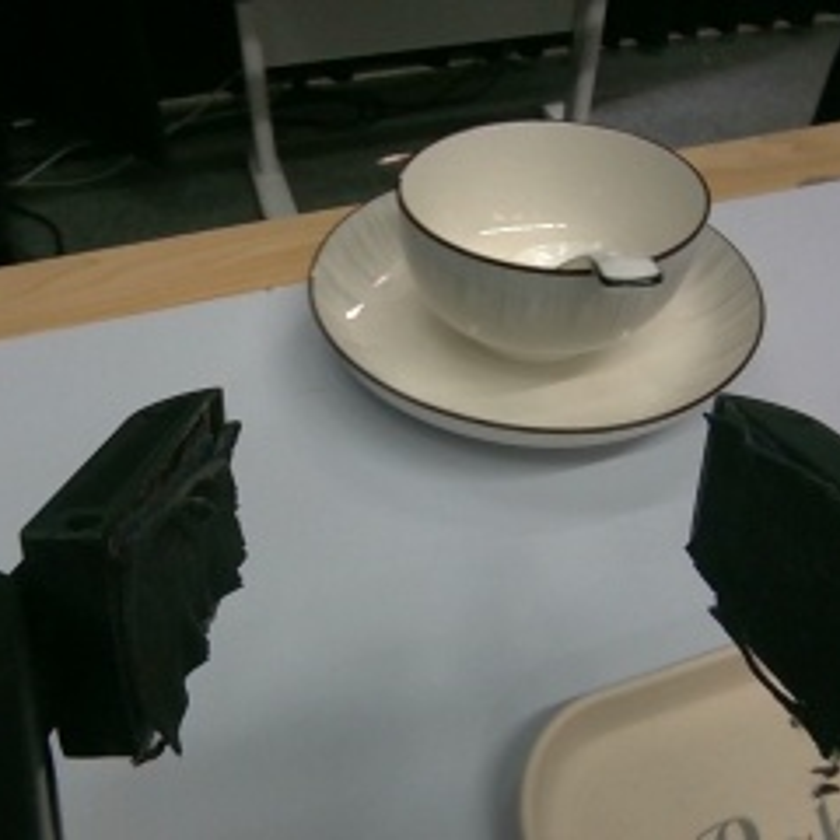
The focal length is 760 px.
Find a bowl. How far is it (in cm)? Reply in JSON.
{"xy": [551, 208], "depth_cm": 32.6}
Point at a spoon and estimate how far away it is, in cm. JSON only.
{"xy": [621, 271], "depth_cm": 21.3}
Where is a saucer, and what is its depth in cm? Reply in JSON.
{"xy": [589, 400], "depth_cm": 29.0}
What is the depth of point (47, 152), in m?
1.833
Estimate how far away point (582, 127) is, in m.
0.315
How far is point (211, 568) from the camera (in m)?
0.090
